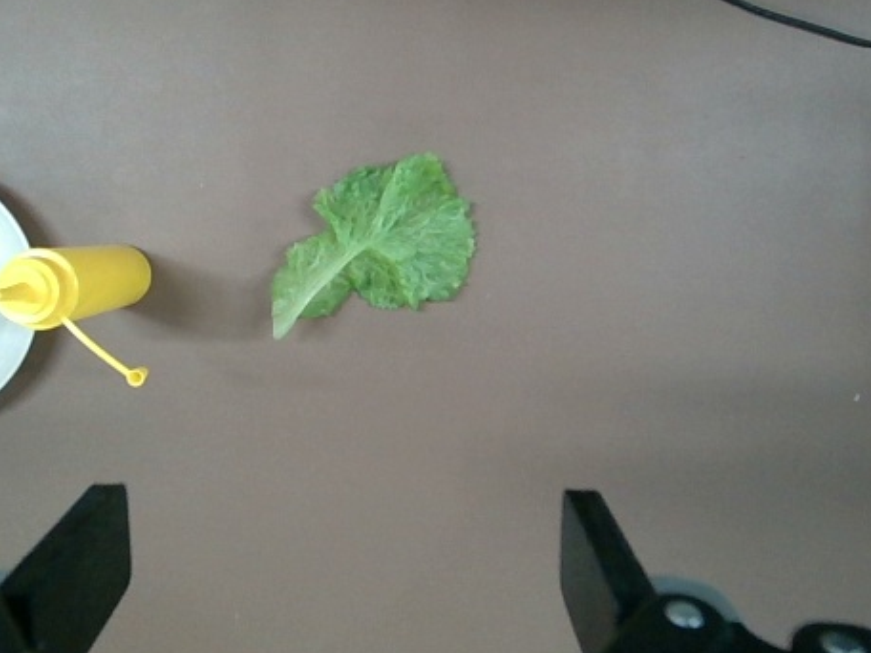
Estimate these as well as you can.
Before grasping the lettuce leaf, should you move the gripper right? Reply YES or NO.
YES.
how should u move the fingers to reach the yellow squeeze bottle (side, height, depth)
Left 0.185 m, then up 0.003 m, then forward 0.256 m.
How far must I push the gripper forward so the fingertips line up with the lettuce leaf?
0.390 m.
